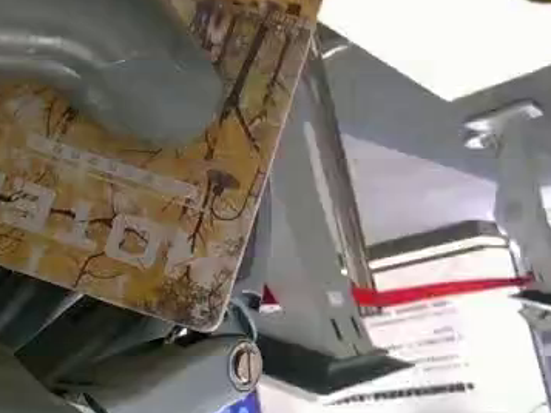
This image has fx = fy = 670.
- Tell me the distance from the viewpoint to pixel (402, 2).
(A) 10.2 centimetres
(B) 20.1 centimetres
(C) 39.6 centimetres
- C
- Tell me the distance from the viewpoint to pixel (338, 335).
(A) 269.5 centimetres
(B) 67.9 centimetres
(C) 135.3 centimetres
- C
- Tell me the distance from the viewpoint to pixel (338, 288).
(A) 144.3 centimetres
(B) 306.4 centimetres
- A
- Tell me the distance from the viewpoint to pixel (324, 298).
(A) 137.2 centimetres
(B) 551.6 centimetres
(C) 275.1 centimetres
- A
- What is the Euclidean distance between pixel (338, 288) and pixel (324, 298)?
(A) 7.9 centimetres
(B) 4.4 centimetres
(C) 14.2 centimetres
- A
